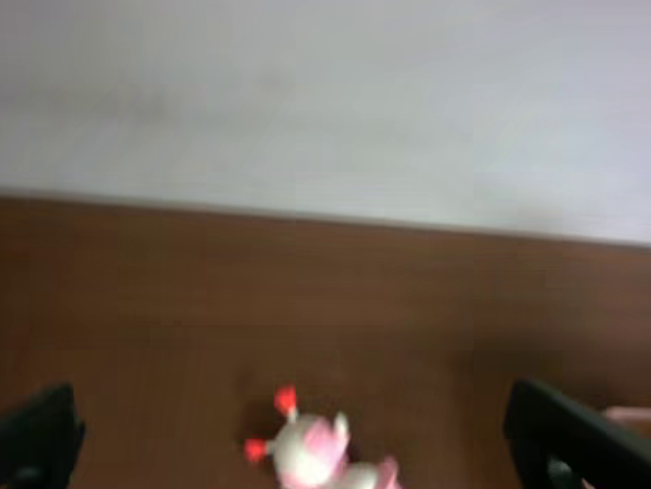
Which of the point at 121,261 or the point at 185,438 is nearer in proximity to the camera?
the point at 185,438

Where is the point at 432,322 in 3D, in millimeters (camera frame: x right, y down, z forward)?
(113, 84, 490)

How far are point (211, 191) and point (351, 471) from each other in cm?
33.0

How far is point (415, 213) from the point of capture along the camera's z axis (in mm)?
566

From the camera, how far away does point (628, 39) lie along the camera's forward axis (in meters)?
0.41

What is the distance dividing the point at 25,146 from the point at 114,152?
91mm

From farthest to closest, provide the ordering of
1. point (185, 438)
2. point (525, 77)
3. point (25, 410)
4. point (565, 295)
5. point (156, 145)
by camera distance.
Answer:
point (565, 295)
point (156, 145)
point (525, 77)
point (185, 438)
point (25, 410)

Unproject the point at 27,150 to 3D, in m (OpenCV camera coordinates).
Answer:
(-0.316, -0.099, 0.454)

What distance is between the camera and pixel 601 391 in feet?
1.56

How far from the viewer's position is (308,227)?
1.782 feet

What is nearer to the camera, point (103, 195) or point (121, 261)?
point (121, 261)

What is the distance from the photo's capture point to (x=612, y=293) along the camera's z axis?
1.860 feet

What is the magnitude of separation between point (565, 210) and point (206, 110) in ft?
1.47

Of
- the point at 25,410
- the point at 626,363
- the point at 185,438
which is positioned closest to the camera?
the point at 25,410

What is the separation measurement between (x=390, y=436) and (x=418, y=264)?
0.21 meters

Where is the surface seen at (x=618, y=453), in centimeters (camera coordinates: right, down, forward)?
(4.2, 3.0, 6.7)

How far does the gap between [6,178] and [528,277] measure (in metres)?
0.62

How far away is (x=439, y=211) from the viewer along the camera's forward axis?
0.57 m

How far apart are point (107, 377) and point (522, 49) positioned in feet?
1.54

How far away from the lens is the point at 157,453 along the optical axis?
356 mm

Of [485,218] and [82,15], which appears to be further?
[485,218]

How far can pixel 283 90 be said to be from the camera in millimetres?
424

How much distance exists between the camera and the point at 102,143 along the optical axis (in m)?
0.46
